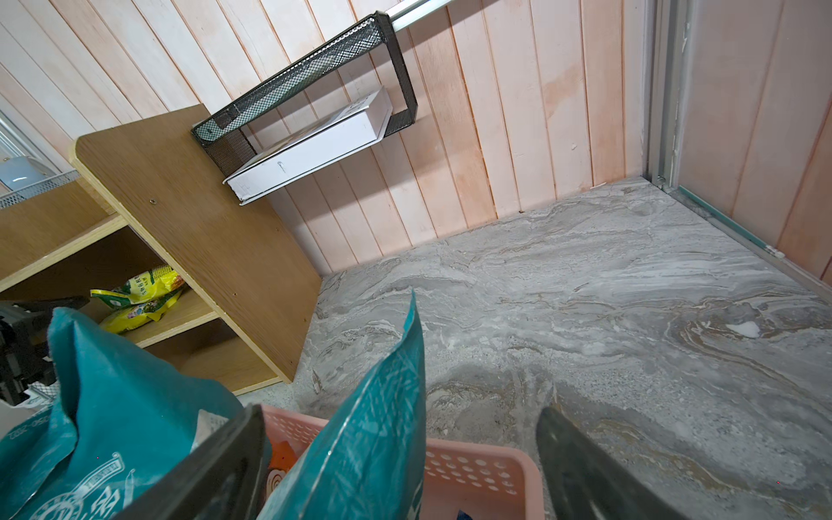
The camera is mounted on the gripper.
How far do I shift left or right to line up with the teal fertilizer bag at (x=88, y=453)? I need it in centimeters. left by 19.4
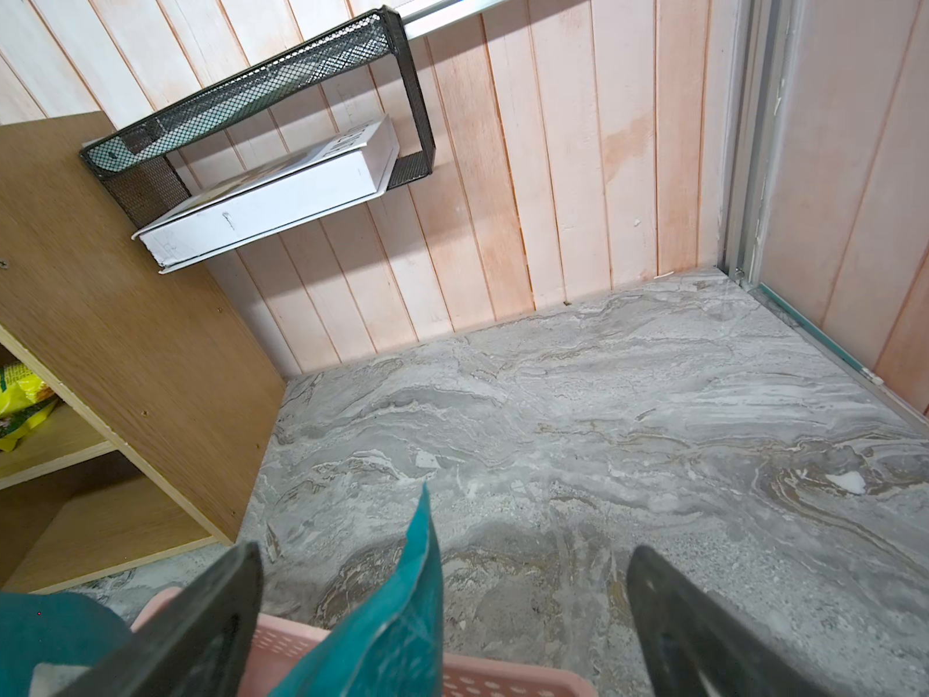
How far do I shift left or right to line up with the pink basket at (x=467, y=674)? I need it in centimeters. right by 1.3
